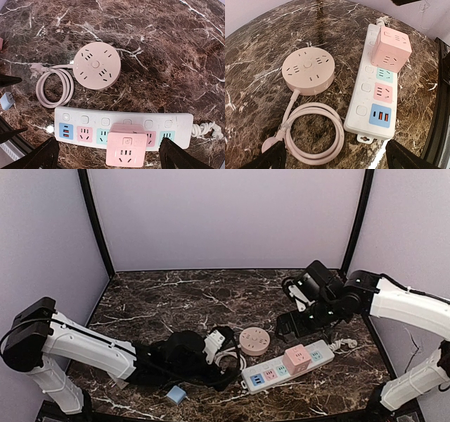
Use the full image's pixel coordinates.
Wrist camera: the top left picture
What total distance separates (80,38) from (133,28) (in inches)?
5.21

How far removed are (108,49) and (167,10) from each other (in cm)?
21.0

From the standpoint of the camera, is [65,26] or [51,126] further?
[65,26]

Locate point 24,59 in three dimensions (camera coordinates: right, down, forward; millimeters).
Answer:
(-255, -77, 297)

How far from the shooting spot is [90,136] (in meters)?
0.226

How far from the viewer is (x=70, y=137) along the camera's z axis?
230 millimetres

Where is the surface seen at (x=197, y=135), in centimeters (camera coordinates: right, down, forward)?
(19.6, 11.1, 20.1)

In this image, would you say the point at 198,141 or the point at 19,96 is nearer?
the point at 198,141

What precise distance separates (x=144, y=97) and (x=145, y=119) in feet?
0.169

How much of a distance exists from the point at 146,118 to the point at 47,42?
309mm

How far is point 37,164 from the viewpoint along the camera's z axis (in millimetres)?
58

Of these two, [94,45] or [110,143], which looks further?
[94,45]

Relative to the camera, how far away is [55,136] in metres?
0.234

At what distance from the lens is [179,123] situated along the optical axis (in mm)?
208

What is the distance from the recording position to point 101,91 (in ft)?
0.860

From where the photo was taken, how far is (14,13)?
0.333m

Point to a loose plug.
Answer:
(34, 68)

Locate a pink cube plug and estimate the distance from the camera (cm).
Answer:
(125, 149), 16.0 cm

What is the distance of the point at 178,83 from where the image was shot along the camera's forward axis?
24.5 cm

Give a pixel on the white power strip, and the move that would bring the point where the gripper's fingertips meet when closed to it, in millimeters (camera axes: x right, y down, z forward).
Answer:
(116, 121), offset (13, 18, 130)
